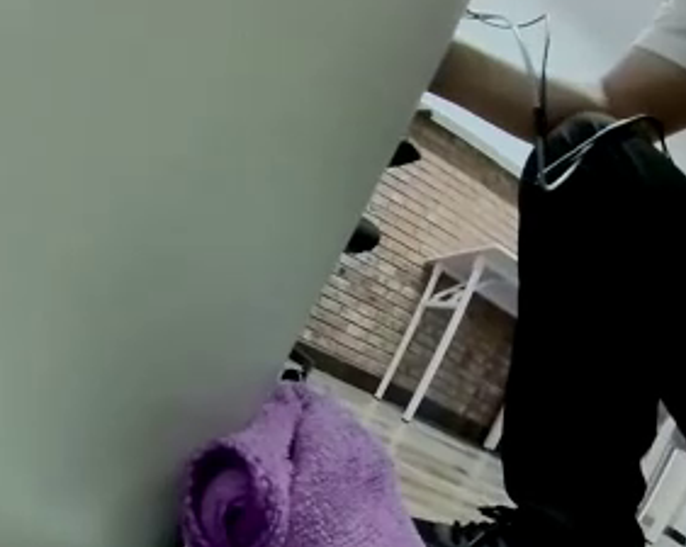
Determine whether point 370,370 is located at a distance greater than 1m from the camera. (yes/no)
yes
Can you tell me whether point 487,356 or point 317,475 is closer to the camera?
point 317,475
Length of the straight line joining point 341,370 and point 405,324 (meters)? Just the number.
0.42
